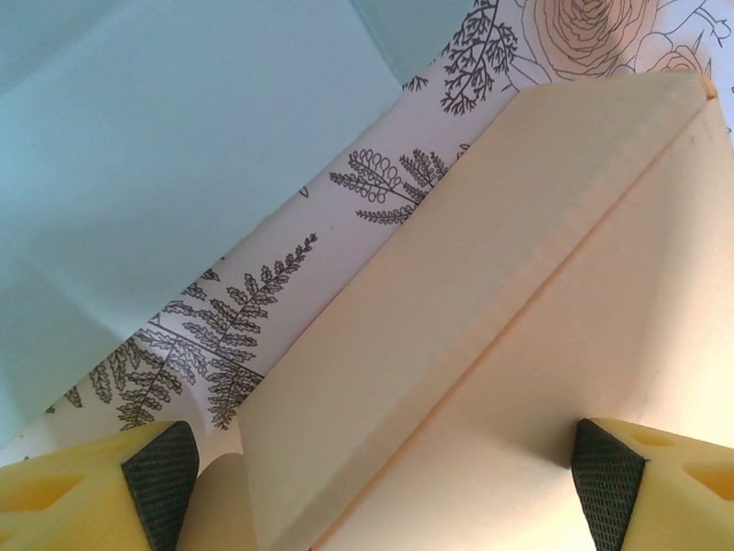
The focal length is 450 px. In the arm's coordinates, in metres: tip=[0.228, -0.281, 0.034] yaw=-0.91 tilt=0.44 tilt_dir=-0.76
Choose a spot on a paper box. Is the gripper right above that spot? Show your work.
Paper box: pixel (554, 289)
Spot straight below the gripper: (379, 439)
Offset right in the picture ≈ 0.026 m
Offset up in the picture ≈ 0.035 m
Picture right, in the arm's axes = (cos(yaw), sin(yaw)) = (cos(-0.91), sin(-0.91)) = (0.614, -0.790)
Picture up, in the arm's axes = (-sin(yaw), cos(yaw)) = (0.790, 0.614)
Move = offset right × picture right + offset up × picture up = 0.026 × (0.614, -0.790) + 0.035 × (0.790, 0.614) = (0.044, 0.001) m
New position = tip + move = (0.228, -0.281) + (0.044, 0.001) = (0.272, -0.280) m
Distance to move = √(0.044² + 0.001²) = 0.044 m
Lined up (within 0.02 m)? 0.044 ≥ 0.02, so no
